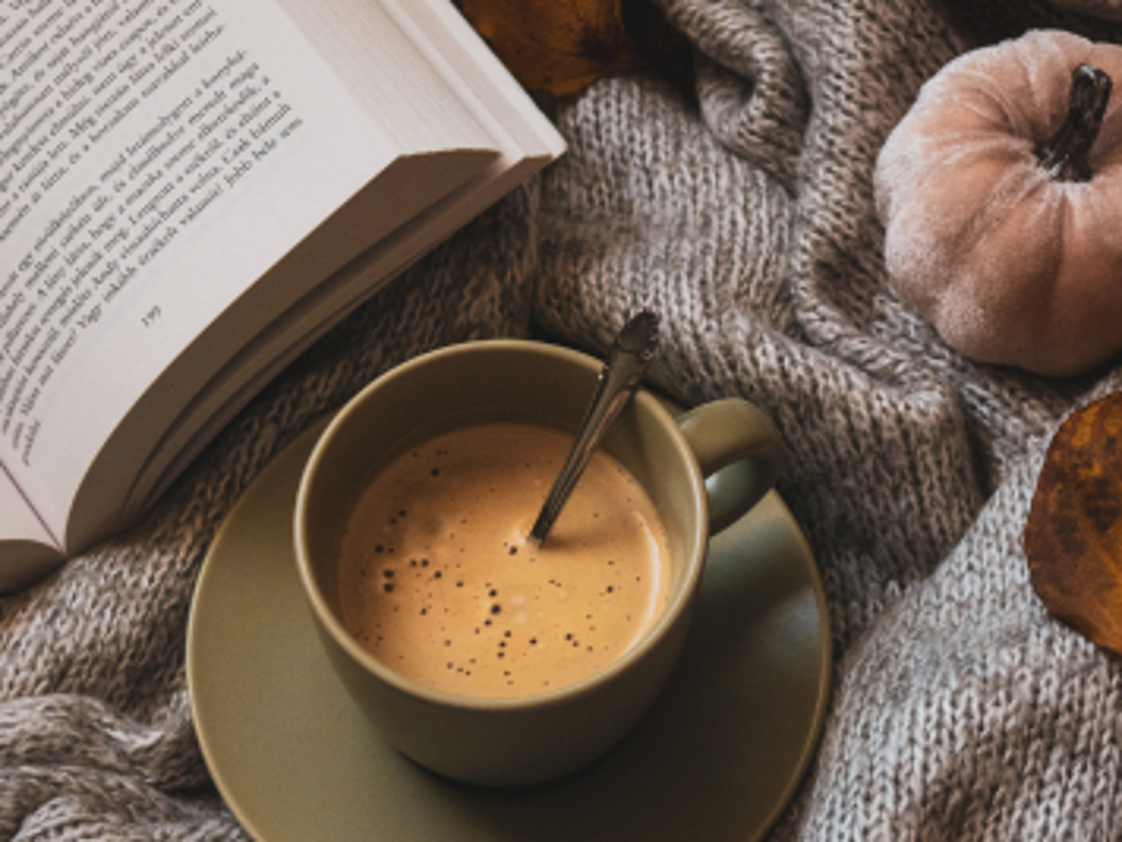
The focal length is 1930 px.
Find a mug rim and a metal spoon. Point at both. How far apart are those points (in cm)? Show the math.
Mug rim: pixel (524, 698), depth ≈ 39.2 cm
Metal spoon: pixel (603, 411), depth ≈ 43.4 cm
Difference in the image plane ≈ 6.3 cm
Depth difference = 43.4 − 39.2 = 4.2 cm
Straight-line distance = √(difference in the image plane² + depth difference²) = √(6.3² + 4.2²) = 7.6 cm
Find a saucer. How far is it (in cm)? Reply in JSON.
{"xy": [508, 834], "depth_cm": 44.3}
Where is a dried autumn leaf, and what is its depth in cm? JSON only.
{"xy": [1114, 518], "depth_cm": 41.8}
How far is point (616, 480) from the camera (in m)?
0.455
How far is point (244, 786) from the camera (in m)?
0.450
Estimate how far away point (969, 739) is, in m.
0.412
